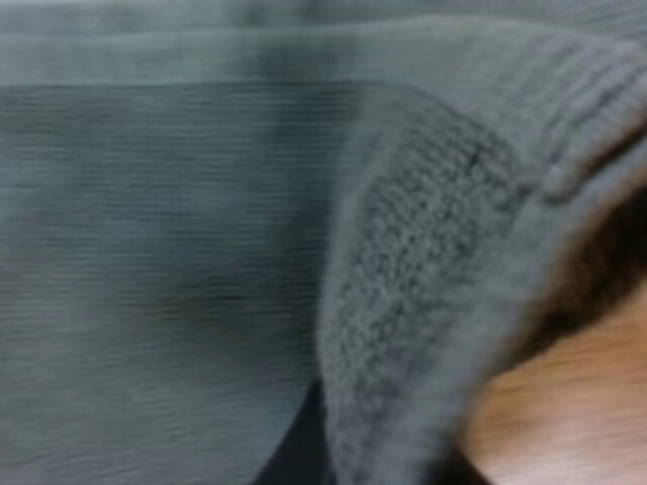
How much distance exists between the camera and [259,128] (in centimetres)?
13.3

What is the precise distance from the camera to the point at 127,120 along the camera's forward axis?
0.438 ft

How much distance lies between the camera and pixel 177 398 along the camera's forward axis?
137 millimetres

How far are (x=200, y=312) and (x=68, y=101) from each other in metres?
0.05

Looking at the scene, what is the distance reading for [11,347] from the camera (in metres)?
0.14

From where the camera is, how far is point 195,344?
0.446 ft

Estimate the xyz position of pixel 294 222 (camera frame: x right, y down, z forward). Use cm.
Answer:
(-0.8, -0.6, 13.4)

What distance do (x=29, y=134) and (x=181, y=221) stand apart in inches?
1.47

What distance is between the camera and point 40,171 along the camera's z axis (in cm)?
13.4

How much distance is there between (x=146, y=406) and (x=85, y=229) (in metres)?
0.04

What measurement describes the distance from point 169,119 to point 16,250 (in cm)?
4.3

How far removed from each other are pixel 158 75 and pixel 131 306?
0.05 meters

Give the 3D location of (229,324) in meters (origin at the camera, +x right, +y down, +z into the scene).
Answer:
(-0.022, 0.016, 0.136)

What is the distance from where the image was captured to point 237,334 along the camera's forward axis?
0.446 ft

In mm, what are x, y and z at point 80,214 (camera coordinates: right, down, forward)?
(-54, -8, 135)

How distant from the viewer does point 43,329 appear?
0.446 feet

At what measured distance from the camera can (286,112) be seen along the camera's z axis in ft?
0.43
